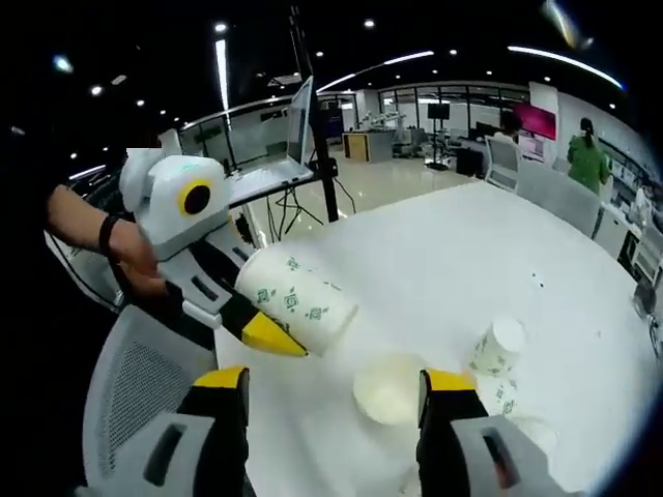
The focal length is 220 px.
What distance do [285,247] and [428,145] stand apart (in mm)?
5426

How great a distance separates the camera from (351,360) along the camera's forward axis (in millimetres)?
277

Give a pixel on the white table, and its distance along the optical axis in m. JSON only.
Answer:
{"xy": [487, 259], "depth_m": 0.398}

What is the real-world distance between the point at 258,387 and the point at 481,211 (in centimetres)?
75.9

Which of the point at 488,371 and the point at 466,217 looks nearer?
the point at 488,371

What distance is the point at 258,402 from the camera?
0.773ft

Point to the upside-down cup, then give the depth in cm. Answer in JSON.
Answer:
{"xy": [496, 346], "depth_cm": 17.1}

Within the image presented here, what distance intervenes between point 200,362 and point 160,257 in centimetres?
22.8

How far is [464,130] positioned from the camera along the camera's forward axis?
3773 millimetres

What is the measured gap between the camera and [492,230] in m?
0.486

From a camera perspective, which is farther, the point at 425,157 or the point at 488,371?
the point at 425,157

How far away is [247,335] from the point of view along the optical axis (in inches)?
5.37

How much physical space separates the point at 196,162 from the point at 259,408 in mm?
282

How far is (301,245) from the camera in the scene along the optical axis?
533mm

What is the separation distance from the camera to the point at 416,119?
4.498 metres

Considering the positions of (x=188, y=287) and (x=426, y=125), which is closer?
(x=188, y=287)

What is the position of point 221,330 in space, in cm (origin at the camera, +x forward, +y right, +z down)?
(34.3, -20.1, 11.7)

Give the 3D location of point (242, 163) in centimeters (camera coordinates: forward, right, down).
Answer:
(485.2, -233.5, -268.2)

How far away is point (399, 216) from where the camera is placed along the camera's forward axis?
0.596m

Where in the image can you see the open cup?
[391, 389]
